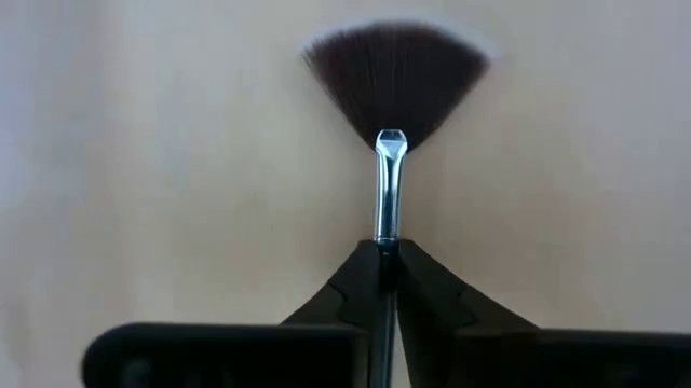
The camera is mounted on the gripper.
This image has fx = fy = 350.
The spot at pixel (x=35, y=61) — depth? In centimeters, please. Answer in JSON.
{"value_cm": 10.9}
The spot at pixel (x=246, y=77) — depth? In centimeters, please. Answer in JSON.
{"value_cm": 10.3}
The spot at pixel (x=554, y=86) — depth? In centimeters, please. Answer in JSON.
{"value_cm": 9.4}
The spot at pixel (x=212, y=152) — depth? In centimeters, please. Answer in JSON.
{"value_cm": 10.7}
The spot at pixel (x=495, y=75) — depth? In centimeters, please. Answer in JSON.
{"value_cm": 9.5}
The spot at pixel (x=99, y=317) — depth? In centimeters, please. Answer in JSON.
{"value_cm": 12.1}
